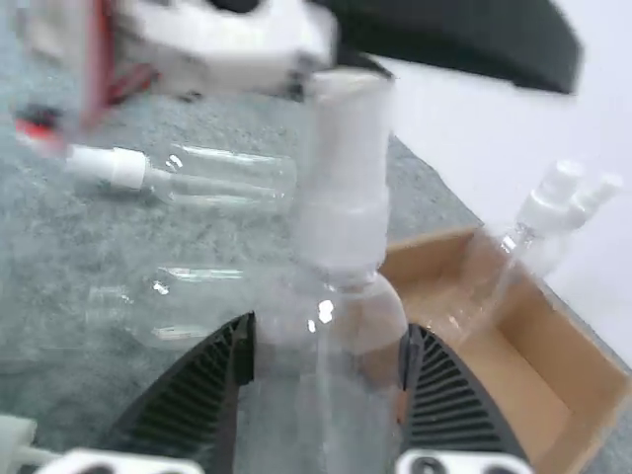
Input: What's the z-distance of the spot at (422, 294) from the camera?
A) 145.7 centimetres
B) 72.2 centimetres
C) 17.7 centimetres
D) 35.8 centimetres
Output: D) 35.8 centimetres
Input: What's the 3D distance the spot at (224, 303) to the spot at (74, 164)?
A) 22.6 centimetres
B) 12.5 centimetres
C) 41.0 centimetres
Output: B) 12.5 centimetres
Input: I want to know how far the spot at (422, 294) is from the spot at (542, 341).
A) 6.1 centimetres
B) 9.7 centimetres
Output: B) 9.7 centimetres
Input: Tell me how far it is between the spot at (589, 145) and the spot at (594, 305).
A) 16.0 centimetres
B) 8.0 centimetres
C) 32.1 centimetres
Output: A) 16.0 centimetres
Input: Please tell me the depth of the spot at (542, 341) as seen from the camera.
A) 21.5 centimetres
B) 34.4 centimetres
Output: B) 34.4 centimetres
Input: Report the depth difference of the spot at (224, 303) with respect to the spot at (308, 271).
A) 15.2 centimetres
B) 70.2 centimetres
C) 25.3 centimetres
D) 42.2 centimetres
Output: A) 15.2 centimetres
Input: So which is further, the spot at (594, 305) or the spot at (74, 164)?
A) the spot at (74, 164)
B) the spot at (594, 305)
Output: B) the spot at (594, 305)
